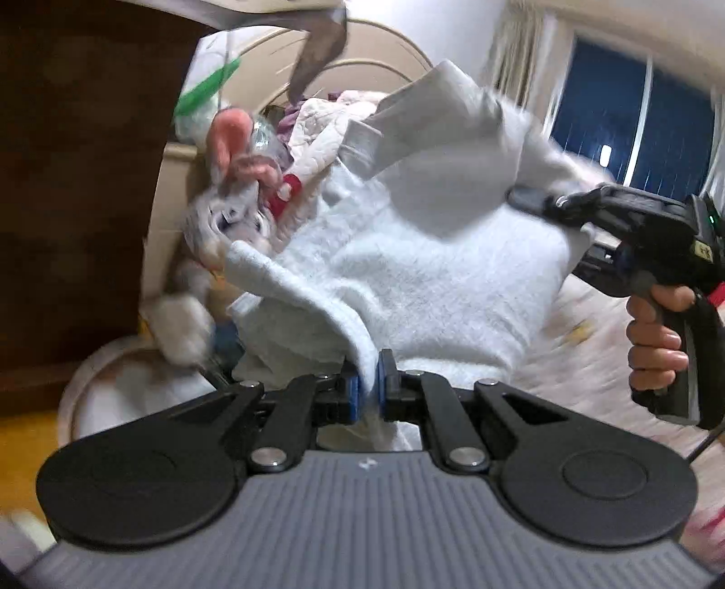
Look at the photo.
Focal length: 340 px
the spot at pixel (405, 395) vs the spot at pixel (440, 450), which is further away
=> the spot at pixel (405, 395)
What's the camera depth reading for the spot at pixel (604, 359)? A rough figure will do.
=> around 432 millimetres
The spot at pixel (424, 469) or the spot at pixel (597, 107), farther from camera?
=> the spot at pixel (597, 107)
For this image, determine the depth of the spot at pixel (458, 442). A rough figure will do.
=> around 66 millimetres
